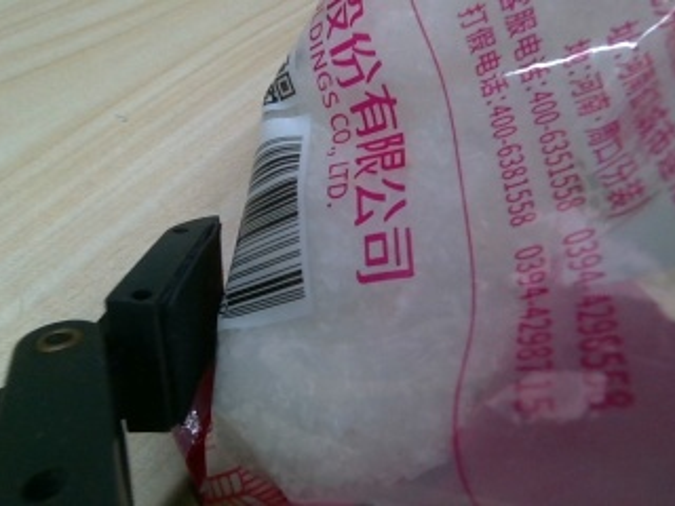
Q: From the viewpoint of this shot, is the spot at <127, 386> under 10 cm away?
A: yes
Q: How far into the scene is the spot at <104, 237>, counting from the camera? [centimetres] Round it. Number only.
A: 11
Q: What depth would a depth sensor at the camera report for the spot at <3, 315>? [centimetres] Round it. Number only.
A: 10
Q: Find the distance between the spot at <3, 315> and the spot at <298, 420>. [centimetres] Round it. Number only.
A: 7
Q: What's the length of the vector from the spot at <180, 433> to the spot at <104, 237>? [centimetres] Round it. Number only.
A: 5
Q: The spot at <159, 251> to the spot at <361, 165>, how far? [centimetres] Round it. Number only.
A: 4
